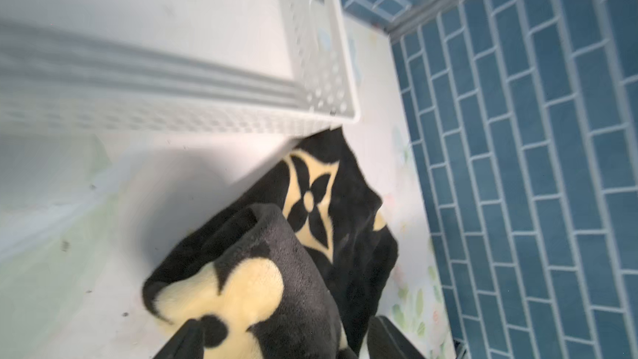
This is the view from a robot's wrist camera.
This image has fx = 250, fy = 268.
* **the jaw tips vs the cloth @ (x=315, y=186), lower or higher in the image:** lower
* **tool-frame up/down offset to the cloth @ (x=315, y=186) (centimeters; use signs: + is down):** 6.1
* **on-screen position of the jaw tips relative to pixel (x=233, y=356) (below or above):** above
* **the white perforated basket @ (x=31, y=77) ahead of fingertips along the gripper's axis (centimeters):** 11.6
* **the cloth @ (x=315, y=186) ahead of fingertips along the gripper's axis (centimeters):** 19.8
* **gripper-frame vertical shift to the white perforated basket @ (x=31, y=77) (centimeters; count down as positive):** -6.7
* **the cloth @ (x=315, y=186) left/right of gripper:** right
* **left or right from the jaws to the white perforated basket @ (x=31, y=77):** left
